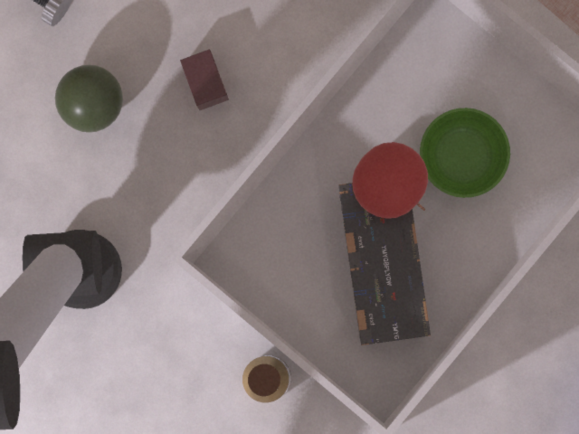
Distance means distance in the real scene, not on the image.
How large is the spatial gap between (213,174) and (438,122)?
230mm

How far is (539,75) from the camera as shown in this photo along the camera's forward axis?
165.1 centimetres

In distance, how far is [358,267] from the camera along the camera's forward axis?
5.190 ft

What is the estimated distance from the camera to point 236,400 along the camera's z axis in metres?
1.639

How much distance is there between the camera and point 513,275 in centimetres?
153.5

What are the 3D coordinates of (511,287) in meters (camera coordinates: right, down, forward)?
(0.204, 0.065, 1.519)

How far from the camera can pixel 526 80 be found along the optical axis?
1.651m

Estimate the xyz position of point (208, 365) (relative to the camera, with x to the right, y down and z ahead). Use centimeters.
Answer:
(-8.0, 14.8, 164.3)

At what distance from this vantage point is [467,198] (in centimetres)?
164.4

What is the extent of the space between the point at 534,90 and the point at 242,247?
32.9 centimetres

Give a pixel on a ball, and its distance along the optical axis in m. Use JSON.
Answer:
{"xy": [89, 99], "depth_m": 1.601}

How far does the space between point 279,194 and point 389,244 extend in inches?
5.31

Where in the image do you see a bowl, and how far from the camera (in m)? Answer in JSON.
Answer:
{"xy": [465, 152], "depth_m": 1.643}

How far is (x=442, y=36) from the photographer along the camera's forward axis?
5.436 ft

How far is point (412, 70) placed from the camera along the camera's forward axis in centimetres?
165.5

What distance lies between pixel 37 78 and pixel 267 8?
24.2cm
